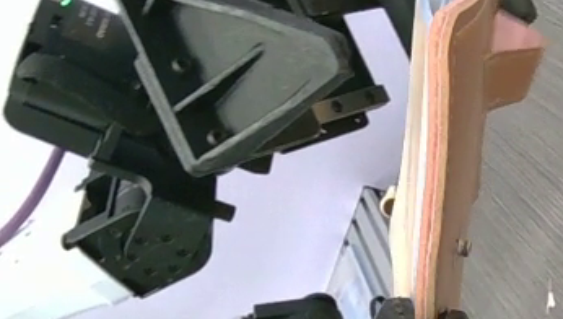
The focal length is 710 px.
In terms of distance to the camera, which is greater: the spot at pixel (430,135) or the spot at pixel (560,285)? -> spot at pixel (560,285)
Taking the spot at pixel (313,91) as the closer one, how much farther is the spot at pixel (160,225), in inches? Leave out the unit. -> 6.8
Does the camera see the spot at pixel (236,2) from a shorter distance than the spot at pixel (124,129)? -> Yep.
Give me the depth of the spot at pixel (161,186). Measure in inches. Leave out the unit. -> 15.5
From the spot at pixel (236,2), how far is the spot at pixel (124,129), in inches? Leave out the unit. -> 6.0
